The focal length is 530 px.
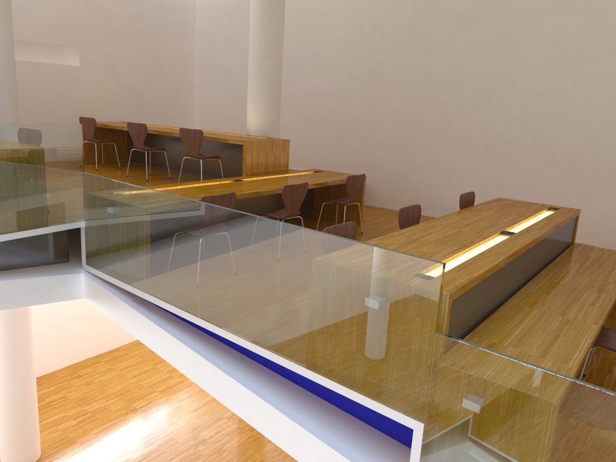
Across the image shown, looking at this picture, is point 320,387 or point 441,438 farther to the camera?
point 320,387

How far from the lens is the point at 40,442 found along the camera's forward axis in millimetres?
6734

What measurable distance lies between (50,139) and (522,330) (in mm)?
3492

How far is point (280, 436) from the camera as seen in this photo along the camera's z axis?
3.05m

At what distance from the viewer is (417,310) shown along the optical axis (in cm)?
240

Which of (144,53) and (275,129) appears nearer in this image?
(275,129)

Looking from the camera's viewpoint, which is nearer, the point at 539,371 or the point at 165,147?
the point at 539,371

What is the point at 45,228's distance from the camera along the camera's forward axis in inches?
160

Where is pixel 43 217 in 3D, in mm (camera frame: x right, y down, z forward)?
(-2007, -103, 4049)

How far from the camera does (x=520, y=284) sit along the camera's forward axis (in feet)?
11.7

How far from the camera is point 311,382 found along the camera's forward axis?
3227 mm

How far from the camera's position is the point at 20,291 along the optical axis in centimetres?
397

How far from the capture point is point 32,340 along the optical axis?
6.14 meters

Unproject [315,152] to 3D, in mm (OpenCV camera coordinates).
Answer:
(117, -1225, 8324)

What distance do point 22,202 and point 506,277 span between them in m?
3.39

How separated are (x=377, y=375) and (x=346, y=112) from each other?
5837 mm

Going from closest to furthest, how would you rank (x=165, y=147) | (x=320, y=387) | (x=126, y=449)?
(x=320, y=387) → (x=126, y=449) → (x=165, y=147)

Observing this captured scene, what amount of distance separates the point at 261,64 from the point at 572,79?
11.9ft

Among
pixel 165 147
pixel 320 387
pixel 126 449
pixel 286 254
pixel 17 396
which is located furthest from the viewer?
pixel 165 147

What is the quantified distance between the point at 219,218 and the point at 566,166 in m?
4.72

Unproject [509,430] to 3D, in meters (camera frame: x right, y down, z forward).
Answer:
(0.83, 0.82, 2.19)

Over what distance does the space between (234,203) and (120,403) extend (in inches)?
191

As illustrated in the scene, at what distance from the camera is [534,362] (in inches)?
98.0
